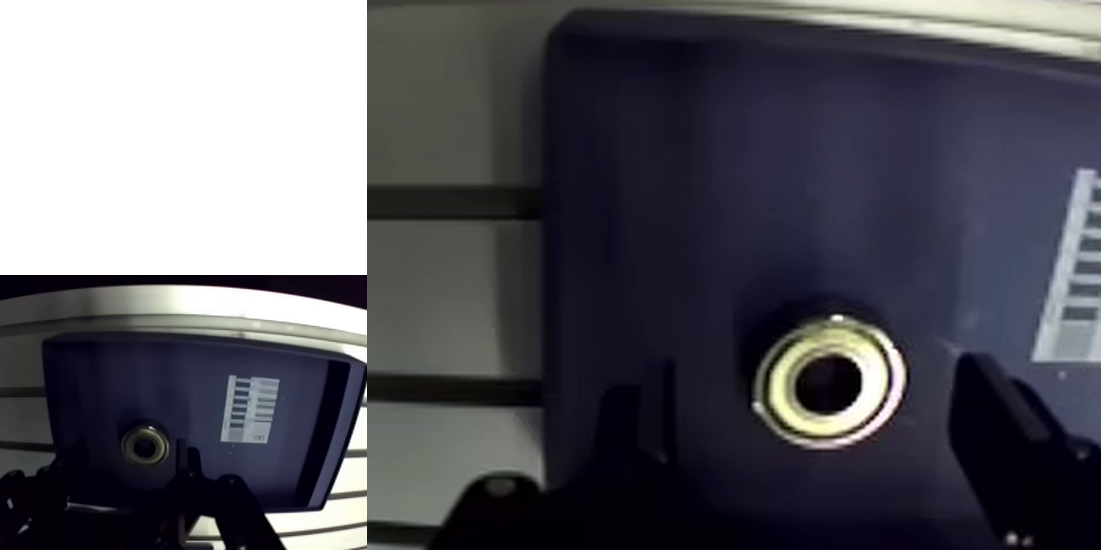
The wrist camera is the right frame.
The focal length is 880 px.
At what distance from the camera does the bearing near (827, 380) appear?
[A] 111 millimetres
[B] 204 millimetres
[B] 204 millimetres
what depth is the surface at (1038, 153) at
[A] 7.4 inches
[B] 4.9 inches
[A] 7.4 inches
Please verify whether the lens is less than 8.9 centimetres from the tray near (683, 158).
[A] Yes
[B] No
[B] No
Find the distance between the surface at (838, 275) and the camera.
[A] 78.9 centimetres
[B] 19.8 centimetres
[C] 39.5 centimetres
[B] 19.8 centimetres
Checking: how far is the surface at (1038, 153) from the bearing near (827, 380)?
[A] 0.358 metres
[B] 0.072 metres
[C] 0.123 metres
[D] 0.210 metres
[B] 0.072 metres
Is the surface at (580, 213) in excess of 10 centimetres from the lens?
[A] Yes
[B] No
[A] Yes
